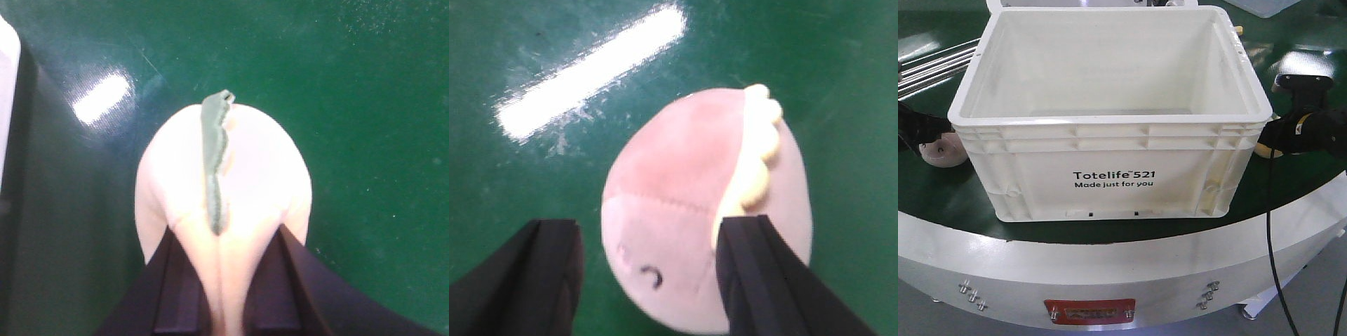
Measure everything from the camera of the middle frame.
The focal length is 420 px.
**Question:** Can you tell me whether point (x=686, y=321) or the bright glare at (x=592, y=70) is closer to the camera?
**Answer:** point (x=686, y=321)

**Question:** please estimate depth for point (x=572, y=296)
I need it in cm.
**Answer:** 10.4 cm

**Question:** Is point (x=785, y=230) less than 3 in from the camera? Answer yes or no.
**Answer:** no

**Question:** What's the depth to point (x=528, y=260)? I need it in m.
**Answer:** 0.096 m

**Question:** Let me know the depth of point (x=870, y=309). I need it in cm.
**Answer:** 20.6 cm

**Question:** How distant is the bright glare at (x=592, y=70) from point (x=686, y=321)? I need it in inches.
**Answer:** 5.6 in

